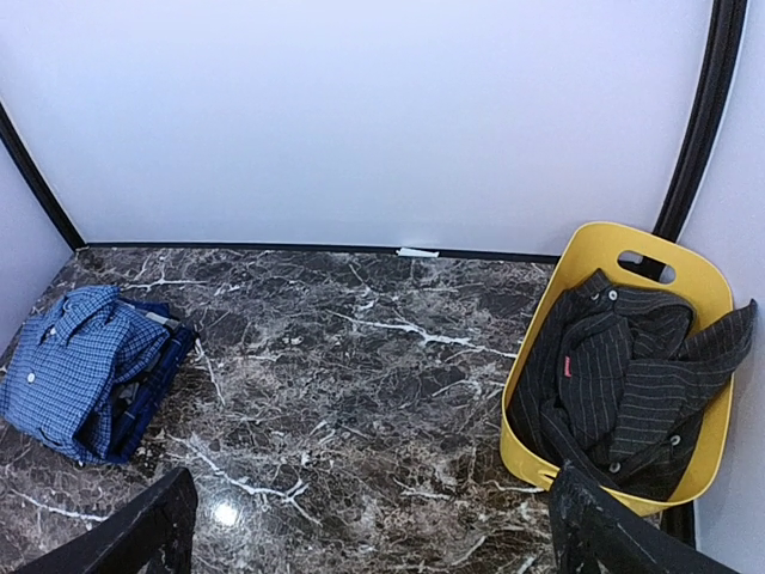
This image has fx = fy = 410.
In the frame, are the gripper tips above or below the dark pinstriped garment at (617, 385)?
below
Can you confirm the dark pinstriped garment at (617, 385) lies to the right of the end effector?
yes
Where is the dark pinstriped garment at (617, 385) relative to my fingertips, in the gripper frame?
24.4 cm right, 15.2 cm down and 21.4 cm forward
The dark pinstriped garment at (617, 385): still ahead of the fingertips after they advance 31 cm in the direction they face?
no
